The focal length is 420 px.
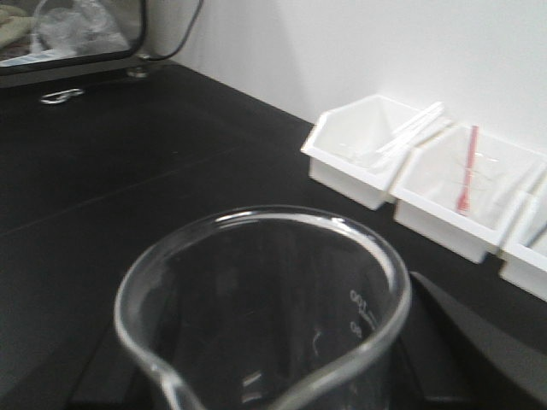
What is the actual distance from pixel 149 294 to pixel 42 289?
1.366 ft

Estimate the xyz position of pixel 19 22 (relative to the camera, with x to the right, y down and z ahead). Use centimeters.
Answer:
(-46.7, -31.3, 78.8)

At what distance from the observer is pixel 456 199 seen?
0.678 m

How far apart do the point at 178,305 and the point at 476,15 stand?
2.384 ft

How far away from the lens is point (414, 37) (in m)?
0.742

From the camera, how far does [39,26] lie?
824mm

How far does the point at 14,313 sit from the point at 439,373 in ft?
1.489

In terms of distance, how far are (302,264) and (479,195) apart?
658 mm

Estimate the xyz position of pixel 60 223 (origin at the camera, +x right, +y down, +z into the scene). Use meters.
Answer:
(-0.270, 0.041, 0.544)

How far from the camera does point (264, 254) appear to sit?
0.119 meters

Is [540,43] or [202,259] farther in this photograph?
[540,43]

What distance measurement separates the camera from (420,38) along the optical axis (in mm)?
736

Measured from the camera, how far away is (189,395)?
95 millimetres

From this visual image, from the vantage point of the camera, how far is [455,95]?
2.395ft

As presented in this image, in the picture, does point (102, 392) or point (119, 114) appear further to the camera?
point (119, 114)

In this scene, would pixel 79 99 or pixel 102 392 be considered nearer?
pixel 102 392

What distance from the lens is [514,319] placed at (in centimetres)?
50.7
